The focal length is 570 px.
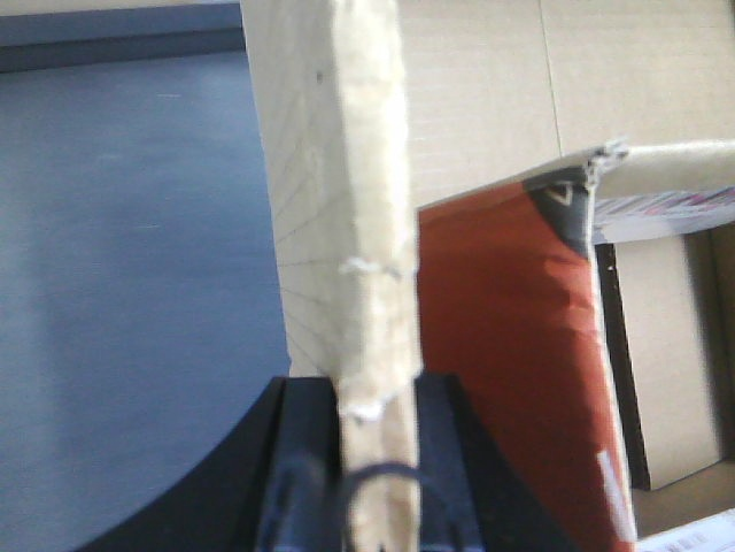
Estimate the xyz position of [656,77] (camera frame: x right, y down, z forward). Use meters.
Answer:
(0.175, -0.100, 0.333)

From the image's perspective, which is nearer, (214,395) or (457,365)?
(457,365)

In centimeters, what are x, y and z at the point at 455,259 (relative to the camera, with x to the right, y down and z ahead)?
(3.0, 0.3, 17.0)

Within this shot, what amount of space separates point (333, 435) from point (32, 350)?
501 millimetres

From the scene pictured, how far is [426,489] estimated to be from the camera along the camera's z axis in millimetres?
77

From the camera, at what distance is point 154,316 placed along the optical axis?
549 millimetres

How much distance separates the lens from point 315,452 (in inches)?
3.33

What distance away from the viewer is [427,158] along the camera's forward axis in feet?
0.939

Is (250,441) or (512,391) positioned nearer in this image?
(250,441)

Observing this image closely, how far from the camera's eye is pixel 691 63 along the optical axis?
1.127 ft

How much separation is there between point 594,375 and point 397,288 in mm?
67

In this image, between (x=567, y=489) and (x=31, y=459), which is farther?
(x=31, y=459)

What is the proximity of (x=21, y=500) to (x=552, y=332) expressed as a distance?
474 millimetres

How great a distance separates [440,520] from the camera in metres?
0.072

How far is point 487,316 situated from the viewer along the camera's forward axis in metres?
0.157

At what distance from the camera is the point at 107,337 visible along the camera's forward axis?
529 millimetres

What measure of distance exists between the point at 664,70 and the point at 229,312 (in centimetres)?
41.6

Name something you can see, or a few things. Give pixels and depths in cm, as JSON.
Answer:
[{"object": "red printed carton", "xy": [507, 346], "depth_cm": 15.2}]
